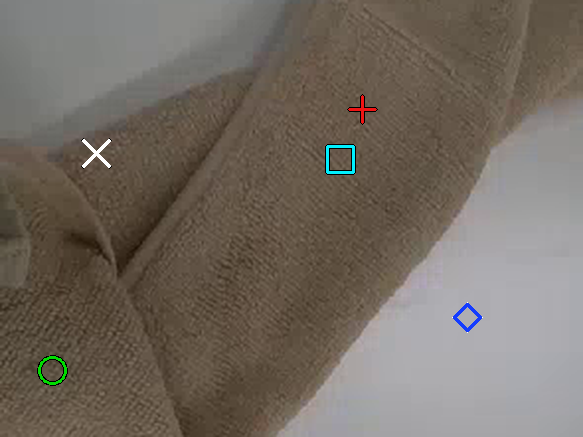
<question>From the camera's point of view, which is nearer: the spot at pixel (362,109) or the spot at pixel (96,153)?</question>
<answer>the spot at pixel (96,153)</answer>
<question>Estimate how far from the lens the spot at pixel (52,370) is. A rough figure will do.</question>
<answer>10 in</answer>
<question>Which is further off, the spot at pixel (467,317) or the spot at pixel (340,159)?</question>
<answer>the spot at pixel (467,317)</answer>
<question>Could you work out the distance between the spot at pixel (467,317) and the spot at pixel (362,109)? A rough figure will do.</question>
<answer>5 in</answer>
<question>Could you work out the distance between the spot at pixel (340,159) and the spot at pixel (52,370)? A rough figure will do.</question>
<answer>5 in</answer>
